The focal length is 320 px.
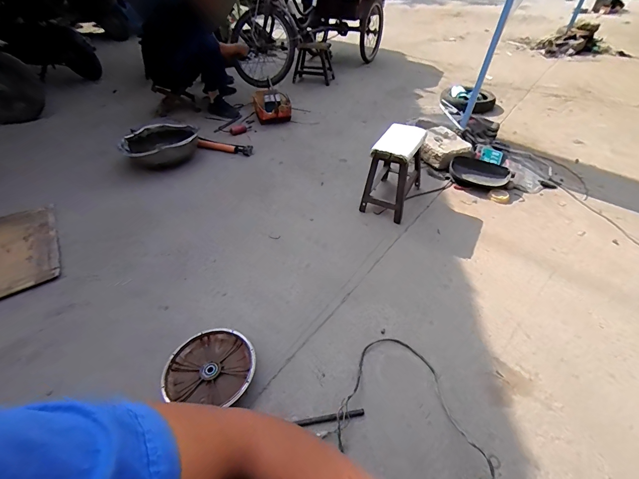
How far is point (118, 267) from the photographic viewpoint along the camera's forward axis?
1.008 meters

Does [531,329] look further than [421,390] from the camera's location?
Yes

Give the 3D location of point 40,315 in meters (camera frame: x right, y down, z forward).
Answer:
(-0.784, 0.212, 0.893)

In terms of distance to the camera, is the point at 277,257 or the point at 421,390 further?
the point at 277,257

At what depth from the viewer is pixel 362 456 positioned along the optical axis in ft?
2.097

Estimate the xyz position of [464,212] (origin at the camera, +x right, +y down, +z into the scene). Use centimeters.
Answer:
(54.2, -10.2, 119.0)

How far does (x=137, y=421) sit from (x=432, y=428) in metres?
0.645

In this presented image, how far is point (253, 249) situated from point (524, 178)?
1116 mm

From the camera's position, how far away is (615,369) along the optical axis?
29.26 inches

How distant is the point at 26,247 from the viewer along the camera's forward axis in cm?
112.1

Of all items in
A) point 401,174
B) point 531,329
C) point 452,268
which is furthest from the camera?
point 401,174

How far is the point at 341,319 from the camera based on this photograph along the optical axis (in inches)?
34.57

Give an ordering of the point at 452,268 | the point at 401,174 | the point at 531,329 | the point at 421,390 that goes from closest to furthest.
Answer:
the point at 421,390 → the point at 531,329 → the point at 452,268 → the point at 401,174

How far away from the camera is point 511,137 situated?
1561 mm

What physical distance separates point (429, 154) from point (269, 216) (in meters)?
0.749

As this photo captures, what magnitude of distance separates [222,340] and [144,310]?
0.909ft

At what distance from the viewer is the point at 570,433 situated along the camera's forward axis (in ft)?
2.167

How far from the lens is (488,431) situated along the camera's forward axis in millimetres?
670

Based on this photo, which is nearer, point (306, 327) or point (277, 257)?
point (306, 327)

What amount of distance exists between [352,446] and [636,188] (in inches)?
56.74

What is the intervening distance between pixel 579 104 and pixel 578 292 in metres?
1.462

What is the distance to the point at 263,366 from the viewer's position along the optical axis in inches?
30.98

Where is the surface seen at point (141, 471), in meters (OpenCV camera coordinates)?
(-0.113, 0.147, 0.202)
